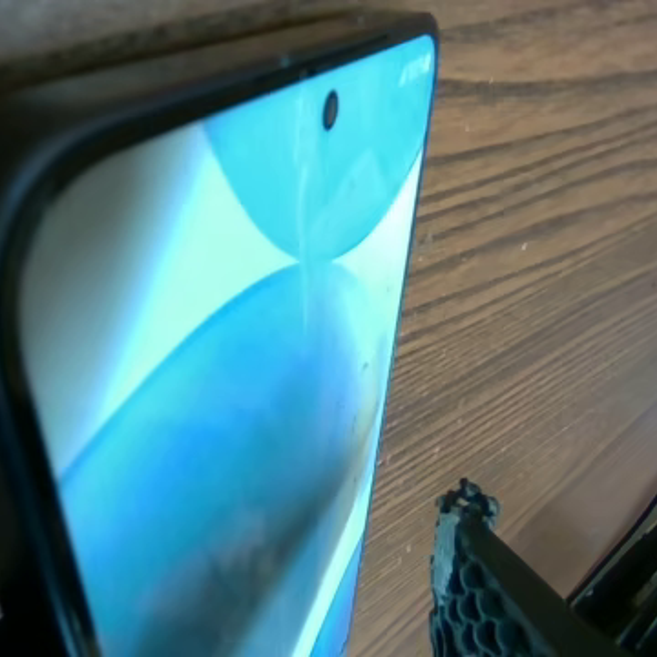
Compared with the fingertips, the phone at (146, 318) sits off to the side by 11 millimeters left.
